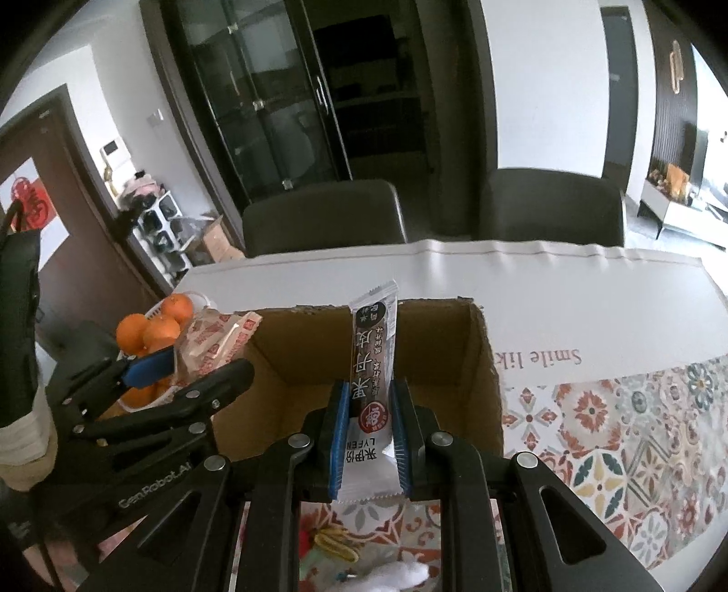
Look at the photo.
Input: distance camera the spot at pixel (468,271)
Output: 44.9 centimetres
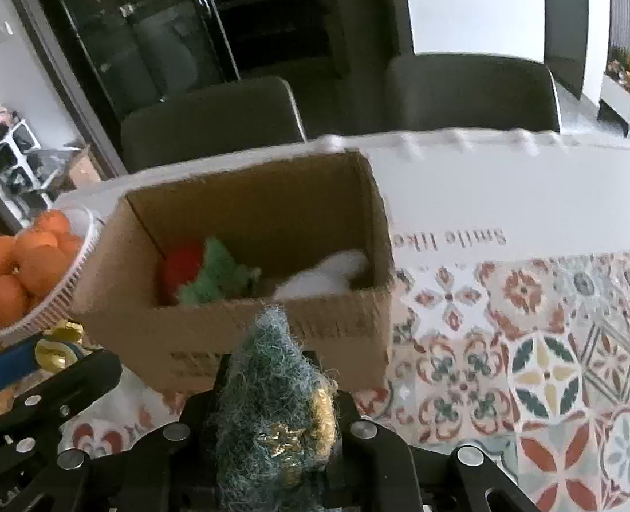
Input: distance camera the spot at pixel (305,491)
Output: 6.8 centimetres
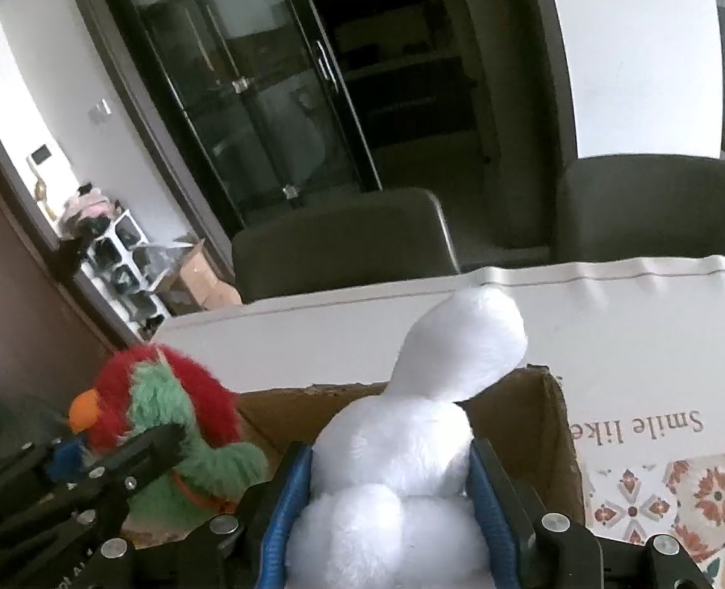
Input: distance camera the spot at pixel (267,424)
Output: 28.6 centimetres
